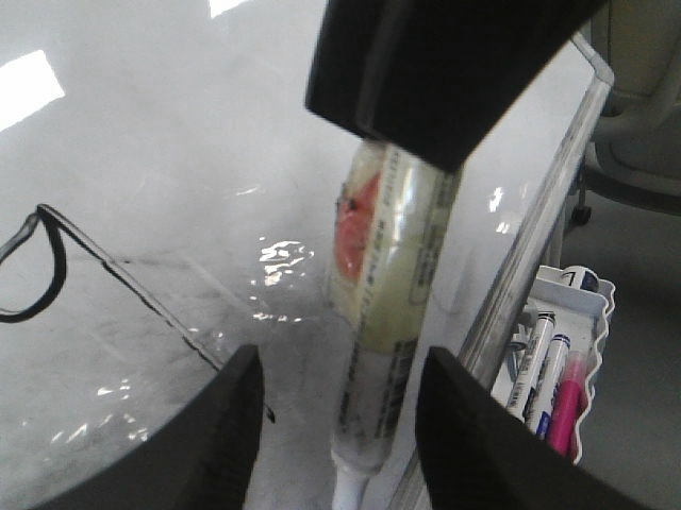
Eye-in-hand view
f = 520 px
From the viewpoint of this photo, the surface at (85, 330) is 157 millimetres away.
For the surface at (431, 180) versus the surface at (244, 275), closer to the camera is the surface at (431, 180).
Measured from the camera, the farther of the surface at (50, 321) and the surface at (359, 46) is the surface at (50, 321).
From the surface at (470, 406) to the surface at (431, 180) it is 40 millimetres.
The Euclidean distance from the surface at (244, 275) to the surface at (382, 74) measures 127 millimetres.
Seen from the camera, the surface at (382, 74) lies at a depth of 82 millimetres.
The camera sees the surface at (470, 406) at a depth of 88 millimetres.
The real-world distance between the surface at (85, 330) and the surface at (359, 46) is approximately 120 millimetres.
